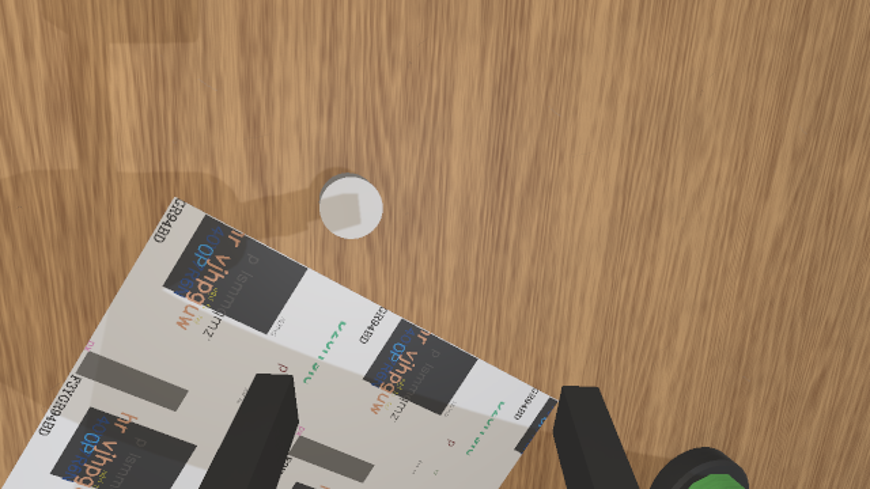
Tool tip moves 30 cm along its heading. Still short of the cylinder afterwards? True or false?
=> false
Tool tip moves 24 cm along its heading. Still short of the sheet of paper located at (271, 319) afterwards? True or false?
=> false
Tool tip moves 40 cm along its heading. Still short of point (137, 25) afterwards? True or false?
=> false
Tool tip moves 6 cm along its heading. Still short of point (41, 311) afterwards? True or false?
=> true
Tool tip moves 50 cm along its heading. Still short of point (612, 212) afterwards? True or false?
=> false
Is the sheet of paper further left than the gripper is? True or false?
=> true
If the jaws kept going straight ahead, would they pass within 3 cm of the cylinder? True or false?
=> false
Move the end effector until it points at point (137, 25) — how far in each direction, sideways and vertical?
=> left by 15.3 cm, up by 7.5 cm
